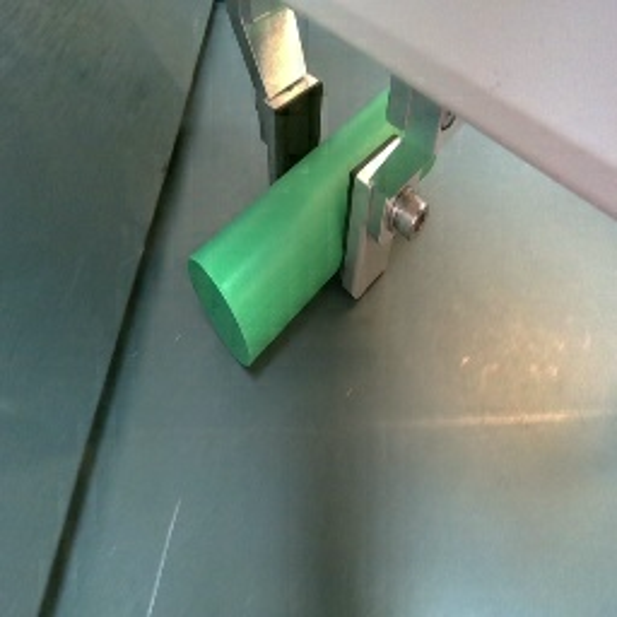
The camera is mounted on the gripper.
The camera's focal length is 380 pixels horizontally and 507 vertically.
### Tell which is farther away: the spot at pixel (102, 596) or the spot at pixel (500, 232).
That's the spot at pixel (500, 232).

### How far back from the lens is the spot at pixel (451, 420)?
Close to 11.9cm.

### From where this photo was taken, how far away is the spot at pixel (463, 275)?
14.5cm, roughly.

### From where this photo was taken, how far away is the spot at pixel (302, 247)?
I'd estimate 12.9cm.

